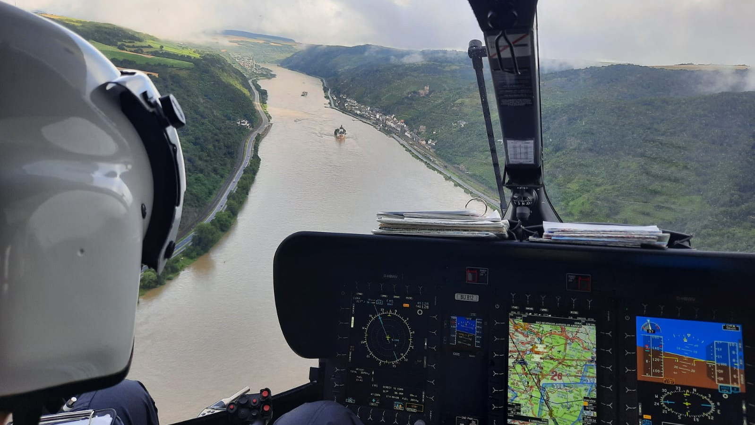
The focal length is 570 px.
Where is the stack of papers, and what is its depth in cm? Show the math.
Location: (603, 235)
Edges: (531, 238), (668, 236)
Apparent span = √((668 - 531)² + (238 - 236)²) = 137 px
Physical span ≈ 27.0 cm
Distance = focal length · physical span / apparent span = 570 · 27.0 / 137 = 112.3 cm
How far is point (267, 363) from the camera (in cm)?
143.0
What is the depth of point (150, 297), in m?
1.356
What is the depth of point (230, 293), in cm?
145.5
